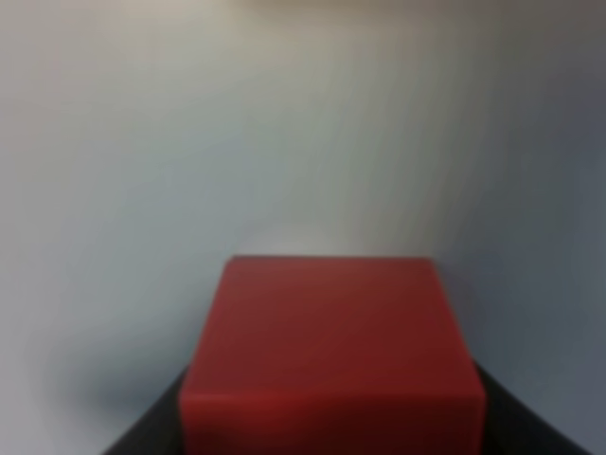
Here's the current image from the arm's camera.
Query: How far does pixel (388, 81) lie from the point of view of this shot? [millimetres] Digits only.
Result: 110
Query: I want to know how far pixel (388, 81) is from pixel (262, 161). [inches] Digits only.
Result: 1.2
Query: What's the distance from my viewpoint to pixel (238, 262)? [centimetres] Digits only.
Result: 12.7
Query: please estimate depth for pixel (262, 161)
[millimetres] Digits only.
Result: 117
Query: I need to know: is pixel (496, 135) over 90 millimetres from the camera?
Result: Yep
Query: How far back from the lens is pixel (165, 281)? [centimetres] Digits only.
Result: 13.0
